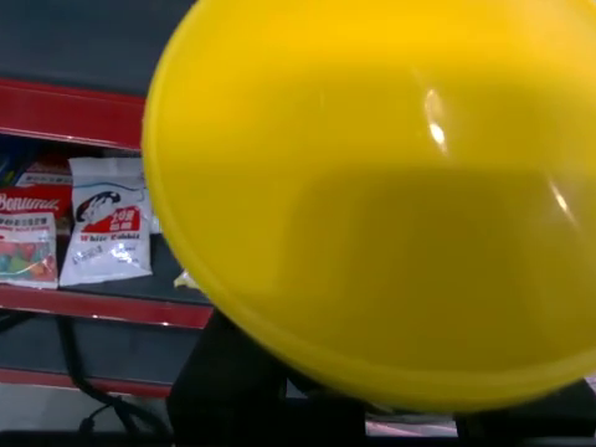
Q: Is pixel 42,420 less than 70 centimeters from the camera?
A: nope
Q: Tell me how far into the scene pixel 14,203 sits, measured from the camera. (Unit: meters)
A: 0.690 meters
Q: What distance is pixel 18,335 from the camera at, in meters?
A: 1.015 meters
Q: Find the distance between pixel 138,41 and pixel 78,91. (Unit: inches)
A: 2.7 inches
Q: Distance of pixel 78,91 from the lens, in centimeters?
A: 30.1 centimeters
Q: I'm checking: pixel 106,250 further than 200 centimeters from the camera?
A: nope
